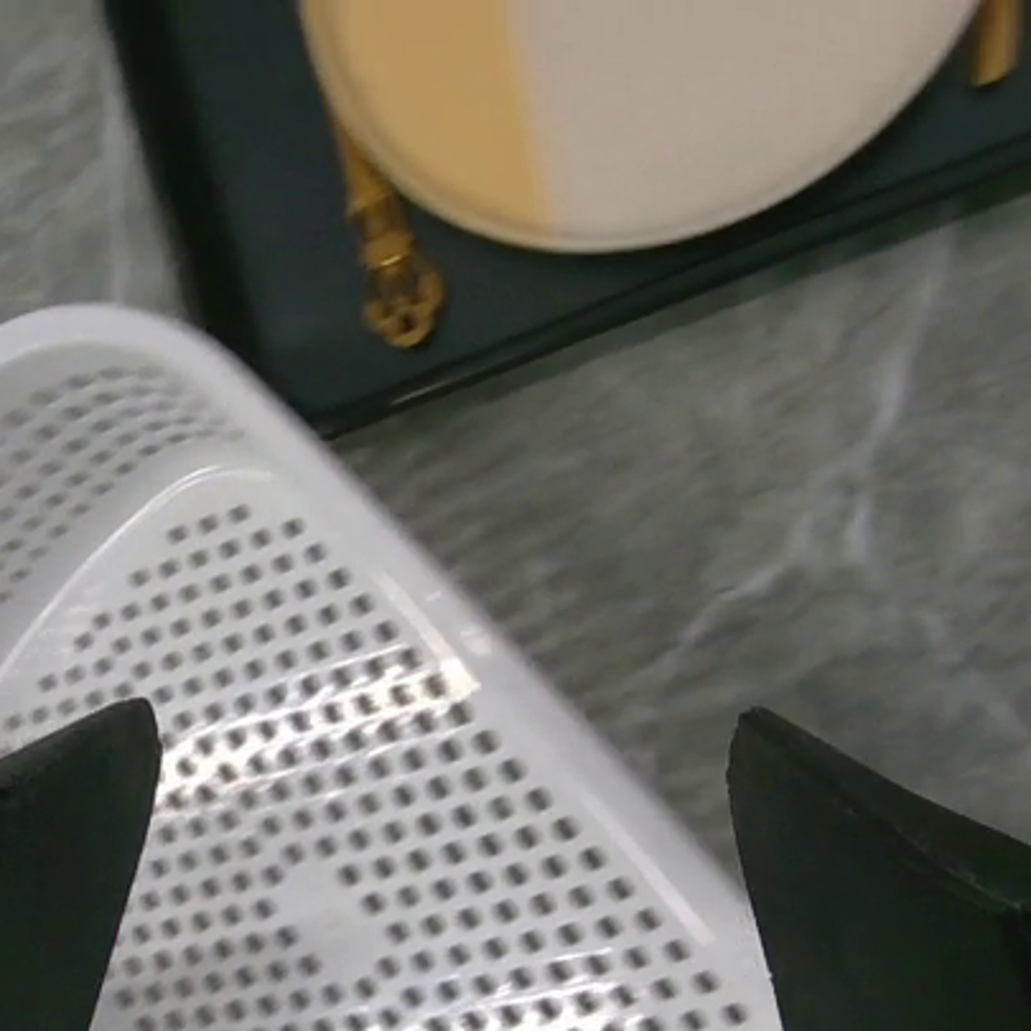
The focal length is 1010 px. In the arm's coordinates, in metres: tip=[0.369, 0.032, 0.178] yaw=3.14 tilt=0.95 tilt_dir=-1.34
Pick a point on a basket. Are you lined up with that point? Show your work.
Basket: pixel (431, 978)
Going straight down, the gripper lands at: (560, 702)
Error right in the picture ≈ -0.063 m
Error up in the picture ≈ -0.092 m
Picture right, in the arm's axes = (cos(yaw), sin(yaw)) = (cos(3.14), sin(3.14)) = (-1.000, 0.002)
Picture up, in the arm's axes = (-sin(yaw), cos(yaw)) = (-0.002, -1.000)
Move = error right × picture right + error up × picture up = -0.063 × (-1.000, 0.002) + (-0.092) × (-0.002, -1.000) = (0.063, 0.092) m
Target = tip + move = (0.369, 0.032) + (0.063, 0.092) = (0.432, 0.124) m
Distance to move = √(0.063² + 0.092²) = 0.112 m
Lined up (within 0.02 m)? 0.112 ≥ 0.02, so no
